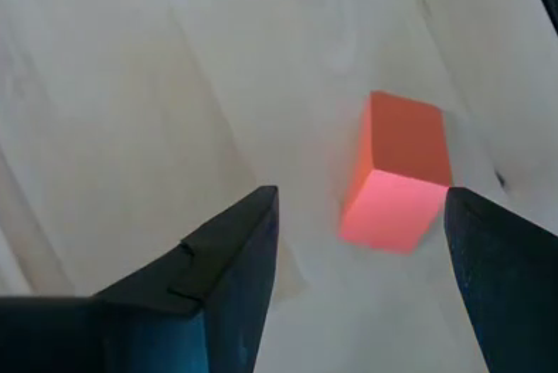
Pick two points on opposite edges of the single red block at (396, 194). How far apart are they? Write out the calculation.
Physical size ≈ 6.0 cm
Endpoints: (384, 250), (418, 101)
Apparent size = √((418 − 384)² + (250 − 101)²) = 153 px
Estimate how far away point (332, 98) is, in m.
0.181
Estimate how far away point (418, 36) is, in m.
0.187
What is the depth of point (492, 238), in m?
0.083
